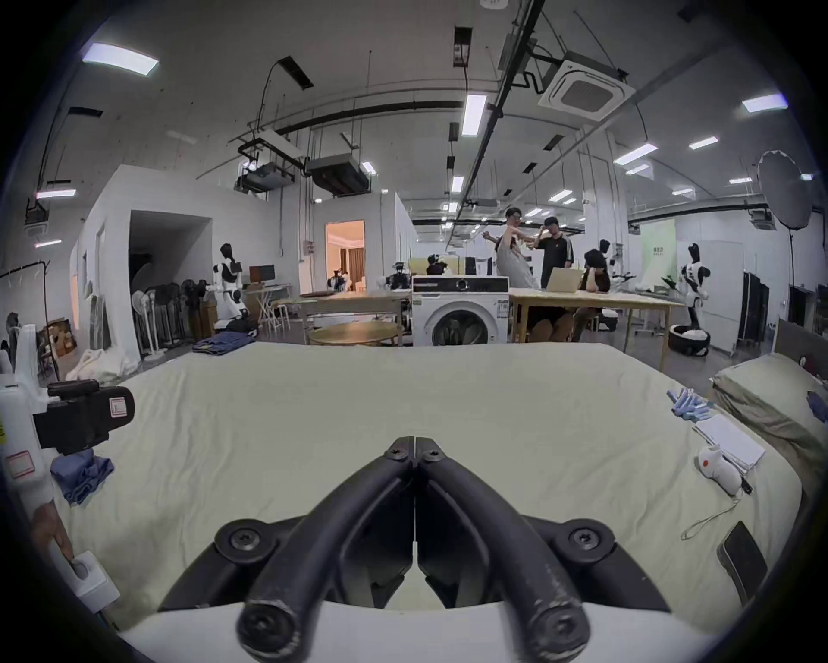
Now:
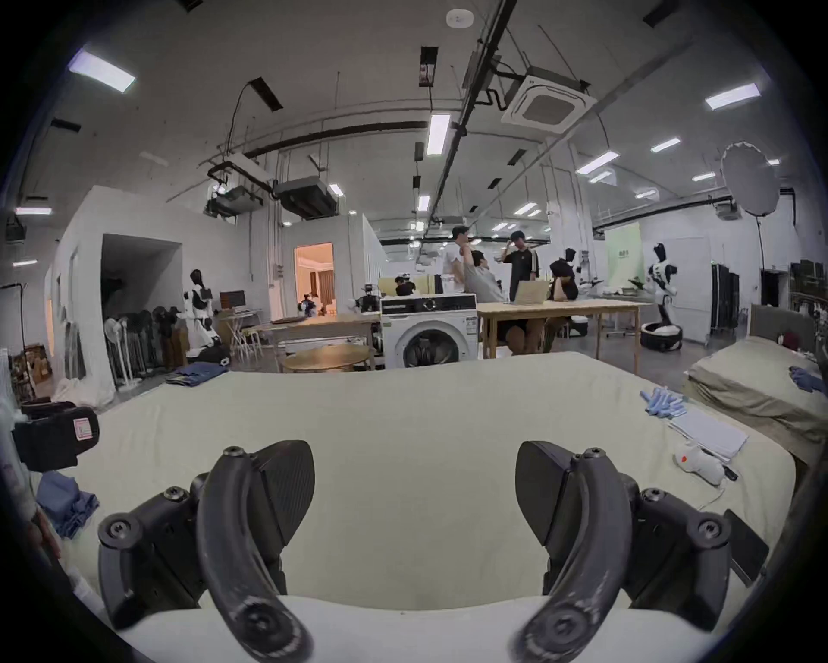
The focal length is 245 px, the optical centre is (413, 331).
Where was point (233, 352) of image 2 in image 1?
[261, 325]
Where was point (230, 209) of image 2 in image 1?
[261, 185]
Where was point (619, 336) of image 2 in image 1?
[648, 334]
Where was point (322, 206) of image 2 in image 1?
[354, 184]
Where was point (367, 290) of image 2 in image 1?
[398, 268]
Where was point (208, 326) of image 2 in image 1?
[237, 299]
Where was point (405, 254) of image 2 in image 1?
[436, 234]
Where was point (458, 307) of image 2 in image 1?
[490, 289]
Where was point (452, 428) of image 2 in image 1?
[478, 410]
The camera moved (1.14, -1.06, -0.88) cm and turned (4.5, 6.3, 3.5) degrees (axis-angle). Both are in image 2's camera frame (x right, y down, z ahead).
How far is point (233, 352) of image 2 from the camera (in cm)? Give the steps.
In image 1: (261, 325)
Lens distortion: too large to triangulate
Depth ≈ 383.5 cm
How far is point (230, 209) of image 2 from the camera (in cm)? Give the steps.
In image 1: (261, 185)
Lens distortion: too large to triangulate
Depth ≈ 437.4 cm
